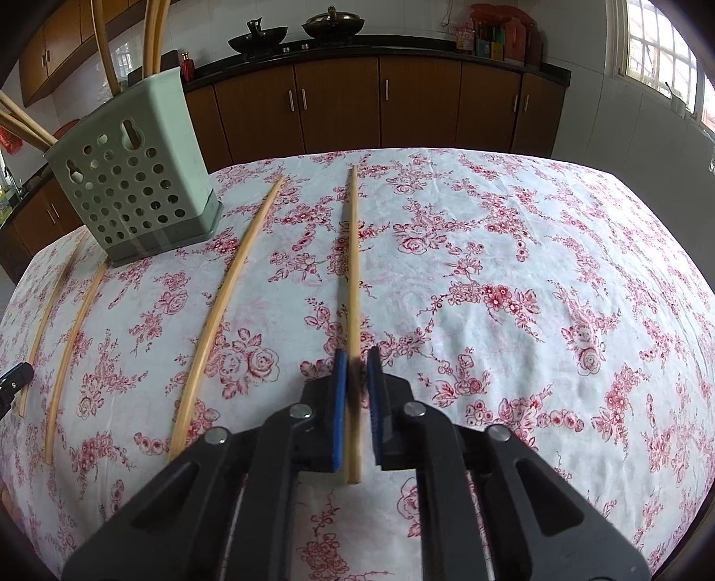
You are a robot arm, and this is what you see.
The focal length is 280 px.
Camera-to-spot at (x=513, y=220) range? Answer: 20.5 cm.
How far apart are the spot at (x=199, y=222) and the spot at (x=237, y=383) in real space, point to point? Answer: 14.0 cm.
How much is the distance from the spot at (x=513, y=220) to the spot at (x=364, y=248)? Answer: 13.6 cm.
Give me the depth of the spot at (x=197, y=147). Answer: 17.8 cm.
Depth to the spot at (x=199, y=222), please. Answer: 19.2 cm.
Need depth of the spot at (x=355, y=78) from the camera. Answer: 96.1 cm.
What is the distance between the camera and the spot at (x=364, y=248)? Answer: 18.5 cm.
